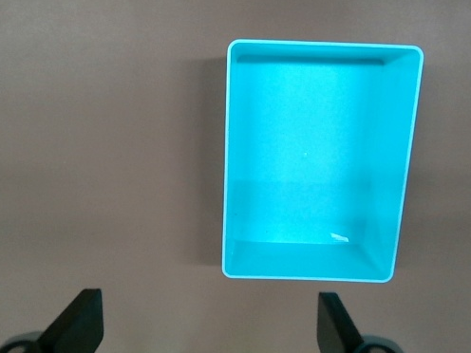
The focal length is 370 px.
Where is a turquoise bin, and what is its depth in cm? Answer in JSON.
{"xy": [321, 118], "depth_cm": 57.6}
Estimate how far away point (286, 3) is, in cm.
54.2
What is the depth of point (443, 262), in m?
0.62
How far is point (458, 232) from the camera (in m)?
0.61
